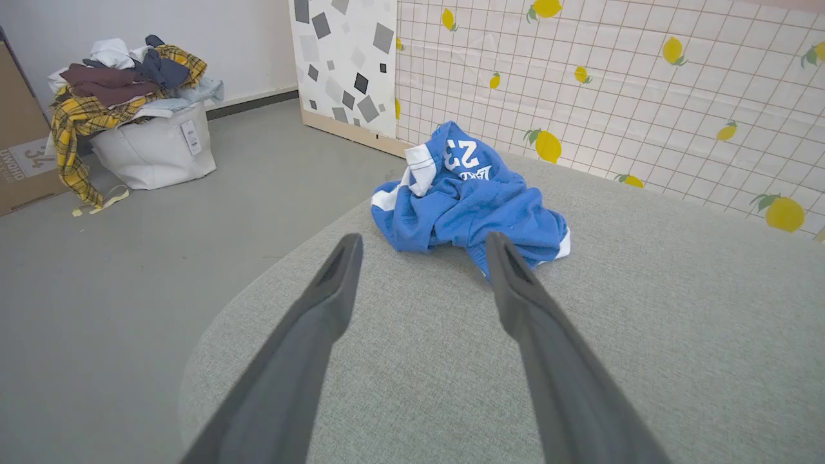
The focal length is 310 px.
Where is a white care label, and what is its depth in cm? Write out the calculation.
Pixel: (190, 134)
Edge pixels: (185, 121), (196, 154)
Apparent span = √((196 − 185)² + (154 − 121)²) = 35 px
Physical span ≈ 11.2 cm
Depth = focal length × physical span / apparent span = 310 × 11.2 / 35 = 99.2 cm
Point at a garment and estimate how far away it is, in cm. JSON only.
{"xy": [459, 197], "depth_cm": 29.6}
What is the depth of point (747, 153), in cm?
70.4
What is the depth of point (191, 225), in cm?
92.4
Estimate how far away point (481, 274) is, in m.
0.29
